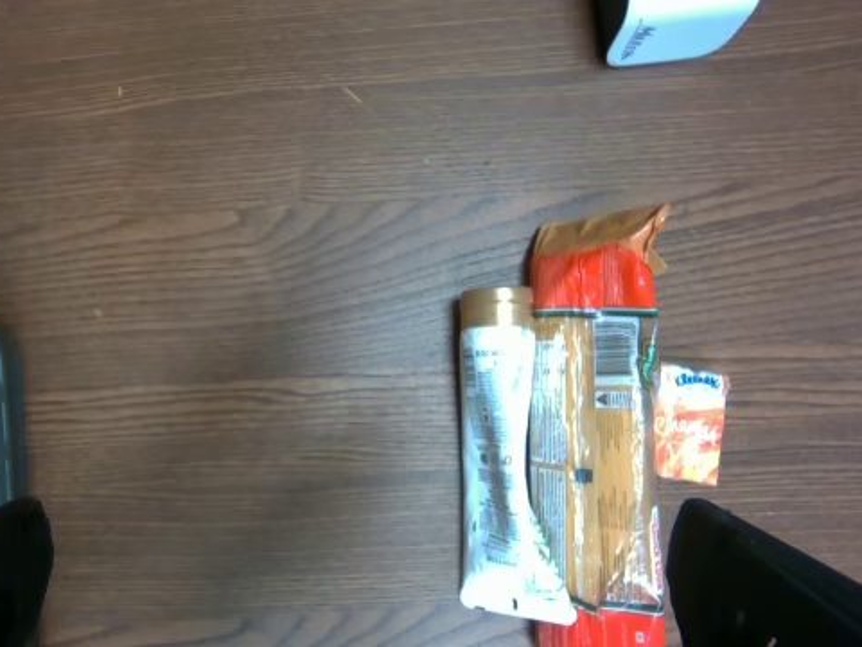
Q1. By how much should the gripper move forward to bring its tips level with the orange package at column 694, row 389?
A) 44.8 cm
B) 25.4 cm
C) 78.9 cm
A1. B) 25.4 cm

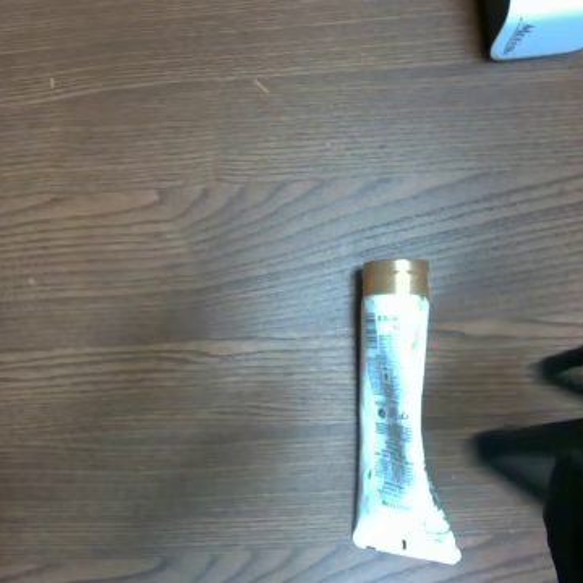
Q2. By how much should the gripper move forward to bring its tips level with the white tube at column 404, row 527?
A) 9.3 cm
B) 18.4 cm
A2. B) 18.4 cm

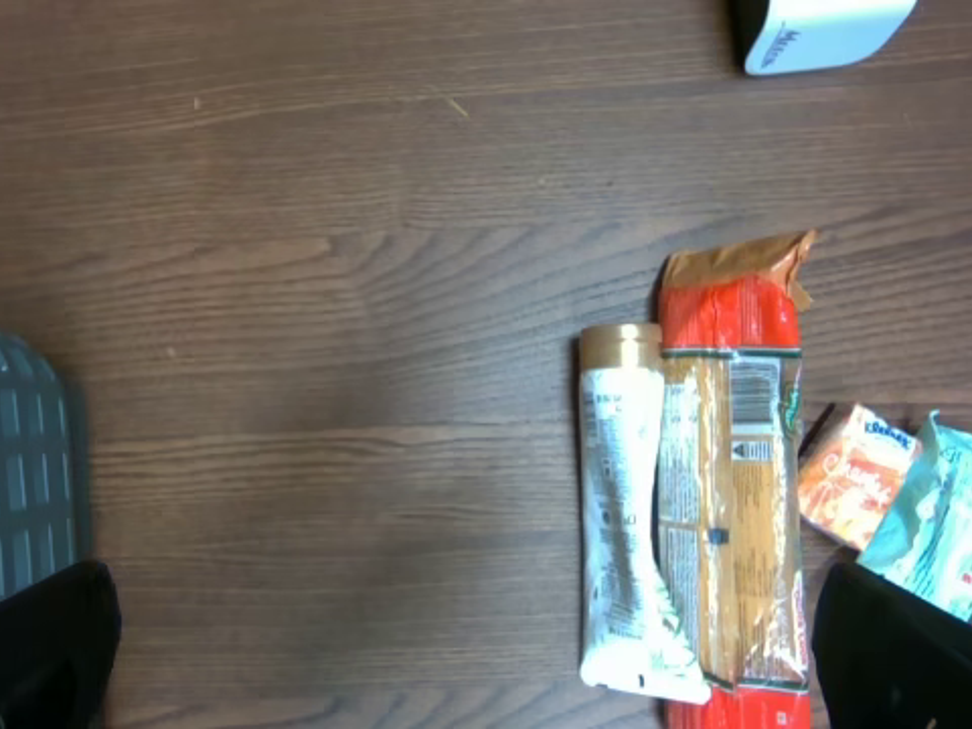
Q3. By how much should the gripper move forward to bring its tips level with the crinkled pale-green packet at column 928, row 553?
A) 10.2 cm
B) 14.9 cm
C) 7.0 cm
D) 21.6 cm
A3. D) 21.6 cm

